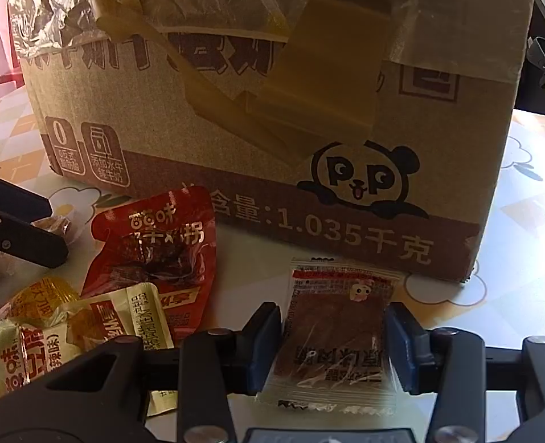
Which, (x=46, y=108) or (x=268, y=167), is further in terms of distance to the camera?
(x=46, y=108)

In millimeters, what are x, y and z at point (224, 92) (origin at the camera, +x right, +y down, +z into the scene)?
(-21, -54, 174)

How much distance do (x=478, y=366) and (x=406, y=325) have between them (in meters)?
0.04

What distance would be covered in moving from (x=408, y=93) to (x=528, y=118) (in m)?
0.25

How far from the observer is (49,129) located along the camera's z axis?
0.845 ft

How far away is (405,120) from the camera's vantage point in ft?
0.47

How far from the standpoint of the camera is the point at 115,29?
0.574 ft

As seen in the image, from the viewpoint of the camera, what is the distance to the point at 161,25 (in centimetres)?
16.5

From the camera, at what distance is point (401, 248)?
0.18 meters

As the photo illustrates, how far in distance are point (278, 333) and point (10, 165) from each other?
31.2 cm

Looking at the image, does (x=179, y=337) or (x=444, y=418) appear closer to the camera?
(x=444, y=418)

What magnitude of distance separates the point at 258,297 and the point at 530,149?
9.04 inches

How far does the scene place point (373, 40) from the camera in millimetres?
129

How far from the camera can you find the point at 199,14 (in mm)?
153

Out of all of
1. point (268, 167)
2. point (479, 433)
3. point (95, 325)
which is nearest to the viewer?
point (479, 433)

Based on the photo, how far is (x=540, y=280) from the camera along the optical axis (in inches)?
6.80

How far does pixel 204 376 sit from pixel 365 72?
106 mm

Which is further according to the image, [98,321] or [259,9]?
[98,321]

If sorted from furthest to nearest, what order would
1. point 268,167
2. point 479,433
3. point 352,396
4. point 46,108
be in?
point 46,108 > point 268,167 > point 352,396 > point 479,433

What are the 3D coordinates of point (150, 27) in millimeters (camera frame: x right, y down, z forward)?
(-56, -84, 168)

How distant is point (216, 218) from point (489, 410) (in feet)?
0.52

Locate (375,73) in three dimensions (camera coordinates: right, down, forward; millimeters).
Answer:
(33, -49, 133)

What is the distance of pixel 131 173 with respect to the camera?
238mm
